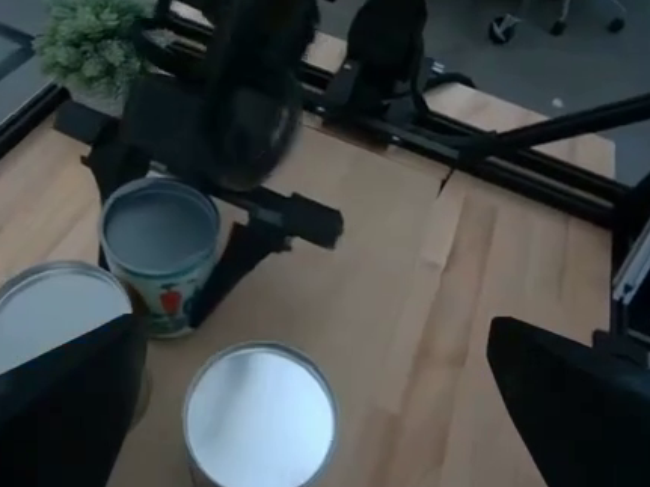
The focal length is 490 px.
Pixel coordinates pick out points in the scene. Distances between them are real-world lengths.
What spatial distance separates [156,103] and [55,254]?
1.138 ft

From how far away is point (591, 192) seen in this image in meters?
0.681

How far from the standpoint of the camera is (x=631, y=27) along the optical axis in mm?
2597

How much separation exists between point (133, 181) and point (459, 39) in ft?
7.459

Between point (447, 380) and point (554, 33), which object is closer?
point (447, 380)

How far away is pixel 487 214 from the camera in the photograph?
64.3cm

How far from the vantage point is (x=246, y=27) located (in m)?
0.223

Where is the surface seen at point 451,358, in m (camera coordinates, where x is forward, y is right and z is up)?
(0.518, 0.130, -0.120)

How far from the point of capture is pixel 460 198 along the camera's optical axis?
65.1 cm

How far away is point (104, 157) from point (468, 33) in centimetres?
233.0

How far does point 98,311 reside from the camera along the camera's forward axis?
221 millimetres

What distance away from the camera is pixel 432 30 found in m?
2.249

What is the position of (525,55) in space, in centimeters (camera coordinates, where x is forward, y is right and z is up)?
(227.7, 88.7, 84.0)

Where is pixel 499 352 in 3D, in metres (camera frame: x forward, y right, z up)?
(0.108, 0.037, -0.023)

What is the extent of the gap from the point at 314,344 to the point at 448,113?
51.3cm

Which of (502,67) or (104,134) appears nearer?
(104,134)

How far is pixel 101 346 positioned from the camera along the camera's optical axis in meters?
0.082

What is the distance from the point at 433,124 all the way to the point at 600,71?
2.037 meters

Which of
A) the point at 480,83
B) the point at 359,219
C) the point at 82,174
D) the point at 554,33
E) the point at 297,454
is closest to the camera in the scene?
the point at 297,454

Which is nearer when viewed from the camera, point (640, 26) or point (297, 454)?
point (297, 454)

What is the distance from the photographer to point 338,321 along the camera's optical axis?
0.349m

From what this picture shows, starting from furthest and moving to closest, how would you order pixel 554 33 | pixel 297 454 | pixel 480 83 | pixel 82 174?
pixel 554 33
pixel 480 83
pixel 82 174
pixel 297 454

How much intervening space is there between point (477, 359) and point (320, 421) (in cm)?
35.0
